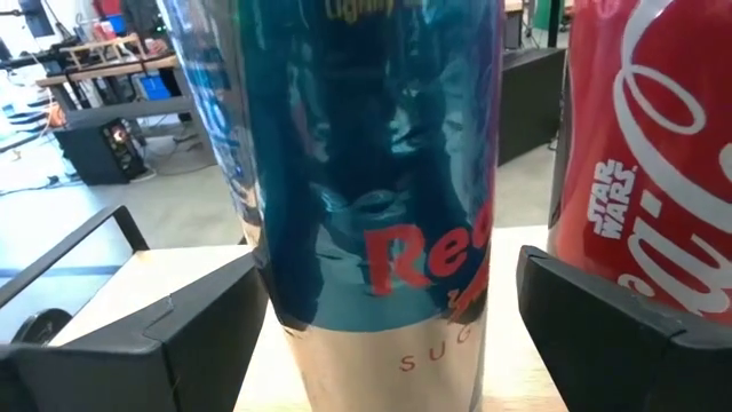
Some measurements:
1. Drag the red can at pixel (652,149) horizontally toward the nearest side edge of the frame. Which of its sides is at the front, right or left? Format: JSON
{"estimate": "right"}
2. Pick the item nearer the photo's left edge: the blue can at pixel (378,182) or the red can at pixel (652,149)? Format: JSON
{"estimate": "the blue can"}
